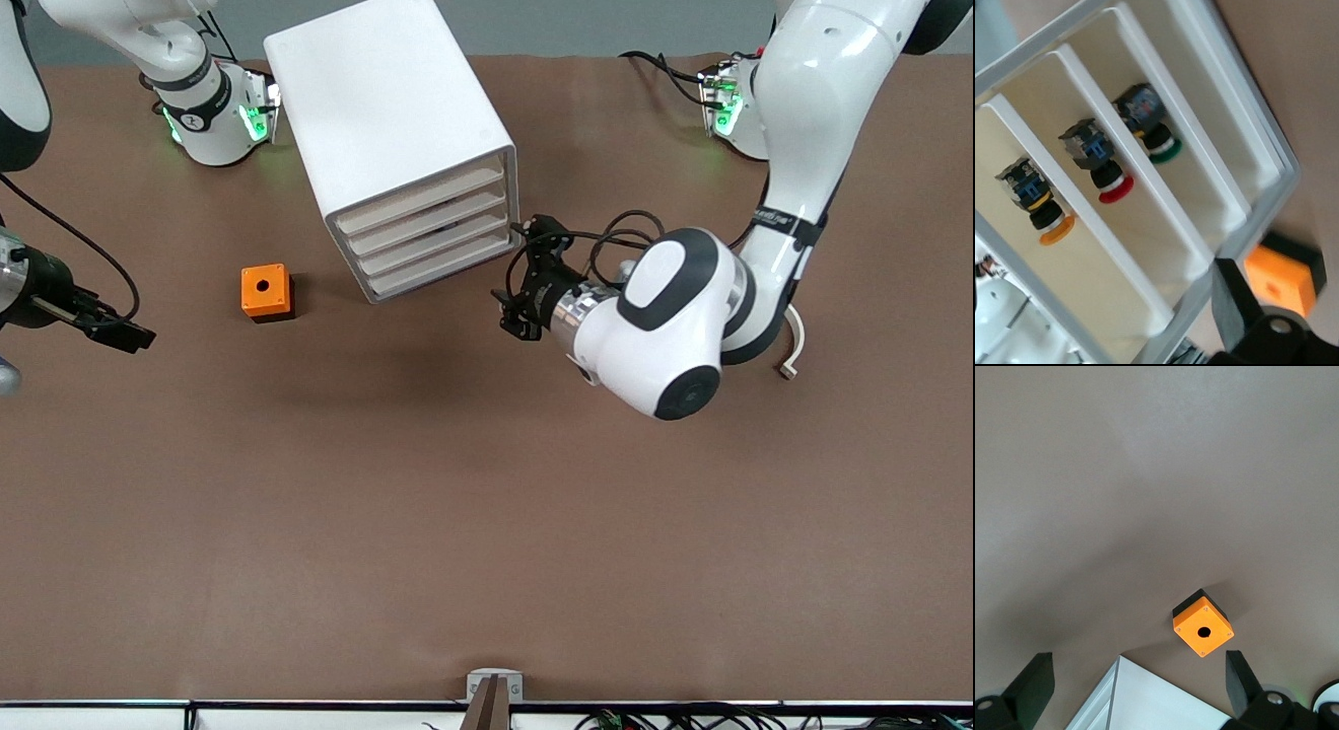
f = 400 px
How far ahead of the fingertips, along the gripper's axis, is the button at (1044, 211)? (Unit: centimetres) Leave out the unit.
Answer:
19
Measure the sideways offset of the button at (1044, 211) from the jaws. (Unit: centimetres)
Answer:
left: 6
